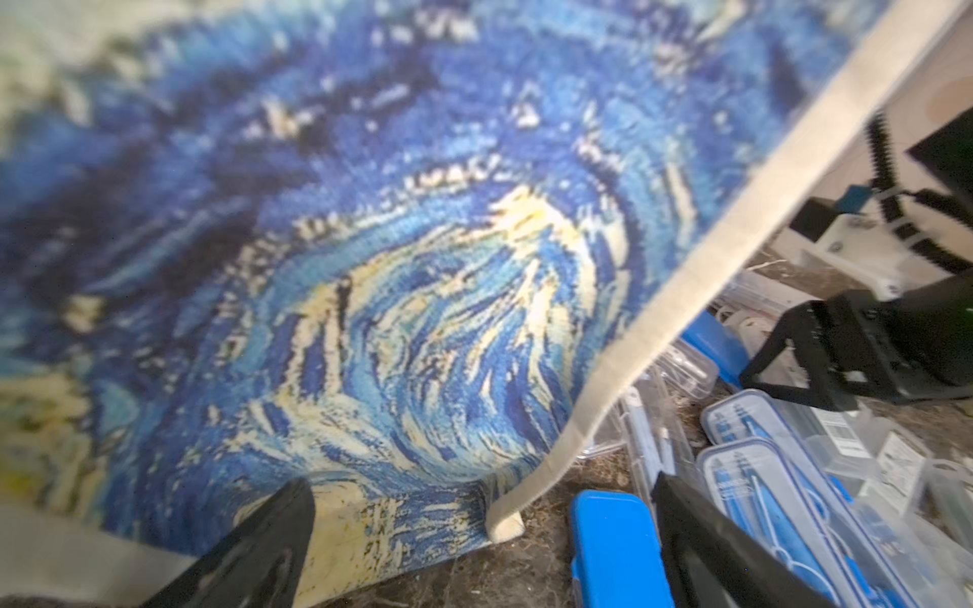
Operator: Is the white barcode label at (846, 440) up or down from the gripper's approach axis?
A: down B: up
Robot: A: down
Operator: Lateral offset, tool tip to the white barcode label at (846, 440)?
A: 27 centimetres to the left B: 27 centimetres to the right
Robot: B: 27 centimetres to the right
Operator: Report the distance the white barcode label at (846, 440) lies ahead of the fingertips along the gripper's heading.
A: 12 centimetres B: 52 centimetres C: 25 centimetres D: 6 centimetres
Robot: A: 12 centimetres
